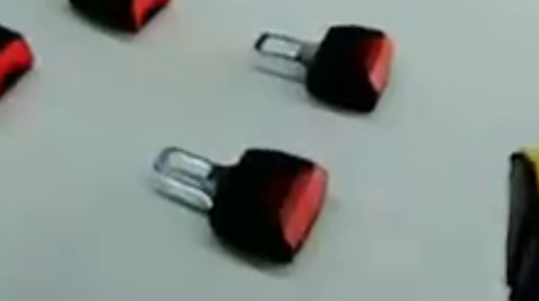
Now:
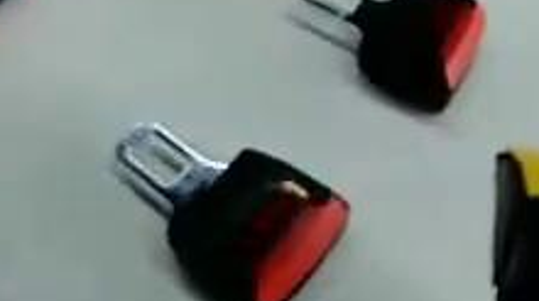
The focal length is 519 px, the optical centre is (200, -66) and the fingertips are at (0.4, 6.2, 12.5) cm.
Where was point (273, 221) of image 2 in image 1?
[281, 187]
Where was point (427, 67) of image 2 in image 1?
[357, 82]
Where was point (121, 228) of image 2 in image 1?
[161, 224]
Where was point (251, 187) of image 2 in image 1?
[259, 168]
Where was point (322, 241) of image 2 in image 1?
[316, 197]
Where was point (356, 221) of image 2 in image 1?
[333, 184]
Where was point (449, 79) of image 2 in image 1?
[375, 88]
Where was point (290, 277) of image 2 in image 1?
[302, 223]
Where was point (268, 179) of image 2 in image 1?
[269, 161]
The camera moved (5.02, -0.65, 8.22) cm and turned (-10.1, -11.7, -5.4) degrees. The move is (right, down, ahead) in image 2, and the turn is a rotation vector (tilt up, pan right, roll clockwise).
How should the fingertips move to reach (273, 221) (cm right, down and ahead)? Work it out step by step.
Match in image 1: (281, 187)
Lens distortion: large, but it has little effect on this depth
Without the rotation = (281, 187) rotated by (10.1, 11.7, 5.4) degrees = (365, 102)
Parallax in y = 102 − 221 = -119 px
Pixels from centre = 102 − (-66) = 168 px
Depth = (focal length × move down − pixels from centre × move ahead) / parallax = (519 × (-0.65) − 168 × 8.22) / (-119) = (-337.35 − 1380.96) / (-119) = -1718.31 / (-119) = 14.4 cm
Right of the camera ≈ 2.3 cm
Down from the camera ≈ 9.0 cm
Offset = (right, down, depth) − fingertips = (2.3, 9.0, 14.4) − (0.4, 6.2, 12.5) = (1.9, 2.8, 1.9) cm
Between the fingers? no
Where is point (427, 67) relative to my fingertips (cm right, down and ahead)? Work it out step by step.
Match in image 1: (357, 82)
Lens distortion: large, but it has little effect on this depth
Without the rotation = (357, 82) rotated by (10.1, 11.7, 5.4) degrees = (462, 15)
Parallax in y = 15 − 67 = -52 px
Pixels from centre = 15 − (-66) = 81 px
Depth = (focal length × move down − pixels from centre × move ahead) / parallax = (519 × (-0.65) − 81 × 8.22) / (-52) = (-337.35 − 665.82) / (-52) = -1003.17 / (-52) = 19.3 cm
Right of the camera ≈ 9.2 cm
Down from the camera ≈ 5.4 cm
Offset = (right, down, depth) − fingertips = (9.2, 5.4, 19.3) − (0.4, 6.2, 12.5) = (8.8, -0.8, 6.8) cm
Between the fingers? no
